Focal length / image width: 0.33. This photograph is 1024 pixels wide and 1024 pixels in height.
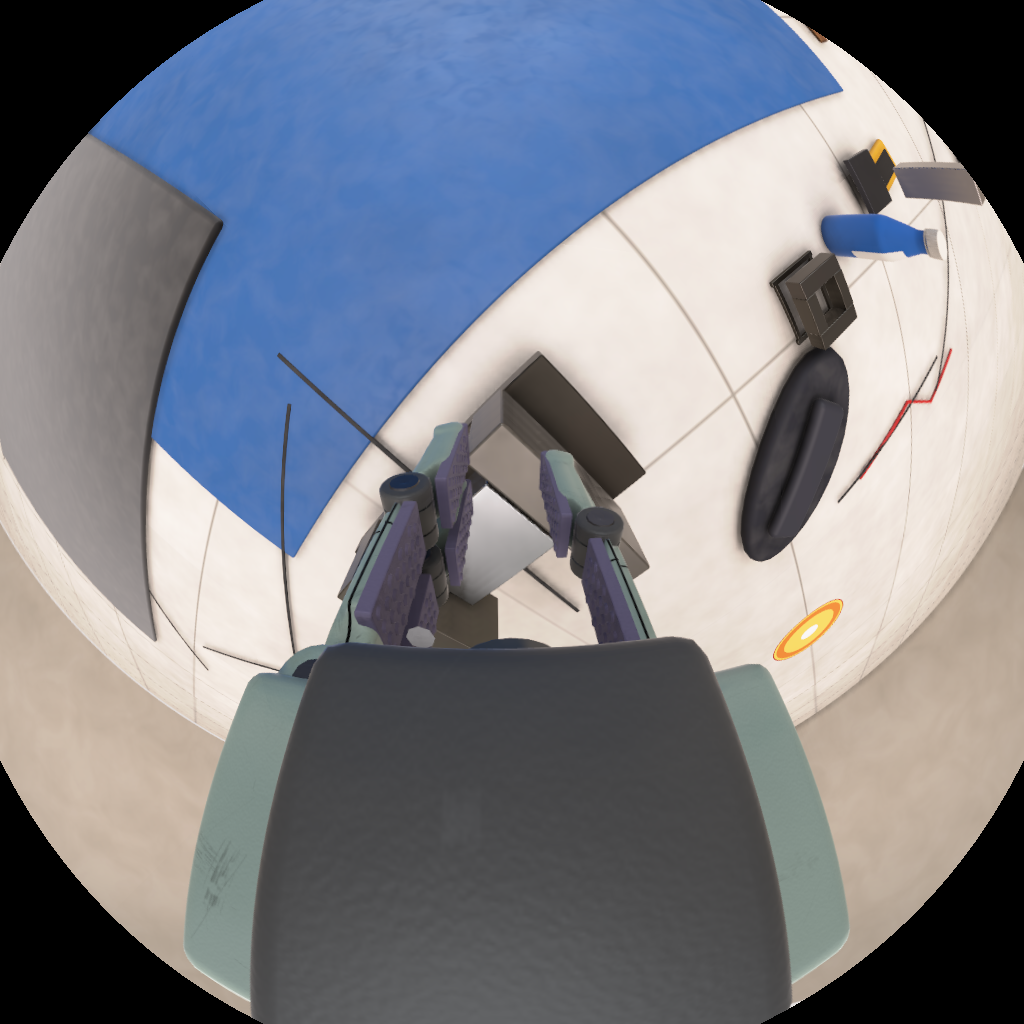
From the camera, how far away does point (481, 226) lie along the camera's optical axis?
239 mm

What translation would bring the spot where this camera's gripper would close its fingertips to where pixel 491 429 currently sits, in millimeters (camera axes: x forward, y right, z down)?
(68, -10, -41)

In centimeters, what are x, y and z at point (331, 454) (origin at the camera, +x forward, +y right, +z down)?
(36.3, -21.3, -6.8)

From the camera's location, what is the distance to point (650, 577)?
0.504 meters

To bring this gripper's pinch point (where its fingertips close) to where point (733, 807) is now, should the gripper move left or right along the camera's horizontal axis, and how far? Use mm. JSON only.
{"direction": "right", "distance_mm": 15}

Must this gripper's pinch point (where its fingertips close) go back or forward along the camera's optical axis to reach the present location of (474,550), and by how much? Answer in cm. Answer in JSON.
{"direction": "forward", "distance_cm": 18.0}

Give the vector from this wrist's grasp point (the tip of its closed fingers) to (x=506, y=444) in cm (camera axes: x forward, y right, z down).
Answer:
(6.8, -0.1, -3.2)

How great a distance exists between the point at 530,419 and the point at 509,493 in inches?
3.15

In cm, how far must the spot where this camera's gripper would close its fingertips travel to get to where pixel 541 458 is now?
2.2

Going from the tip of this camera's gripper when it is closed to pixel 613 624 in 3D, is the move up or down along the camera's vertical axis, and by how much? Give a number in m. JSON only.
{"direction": "down", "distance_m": 0.034}

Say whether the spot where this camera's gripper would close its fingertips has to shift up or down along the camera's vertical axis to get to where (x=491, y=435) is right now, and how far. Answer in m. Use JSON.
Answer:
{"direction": "up", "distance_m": 0.037}

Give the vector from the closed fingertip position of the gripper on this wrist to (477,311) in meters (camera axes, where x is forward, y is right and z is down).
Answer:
(0.155, -0.030, -0.183)

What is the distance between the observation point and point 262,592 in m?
0.508

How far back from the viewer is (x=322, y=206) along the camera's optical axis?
0.676ft

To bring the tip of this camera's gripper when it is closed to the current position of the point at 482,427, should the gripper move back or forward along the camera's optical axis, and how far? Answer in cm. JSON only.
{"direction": "forward", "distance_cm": 9.0}

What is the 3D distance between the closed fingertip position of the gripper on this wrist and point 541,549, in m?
0.189

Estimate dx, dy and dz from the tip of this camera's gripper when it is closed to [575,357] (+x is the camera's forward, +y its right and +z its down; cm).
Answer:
(19.0, 6.7, -15.0)

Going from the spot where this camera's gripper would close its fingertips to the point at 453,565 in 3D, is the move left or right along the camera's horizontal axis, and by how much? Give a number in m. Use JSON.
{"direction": "left", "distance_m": 0.017}

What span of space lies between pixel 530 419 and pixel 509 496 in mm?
81

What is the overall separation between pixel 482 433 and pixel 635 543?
157mm
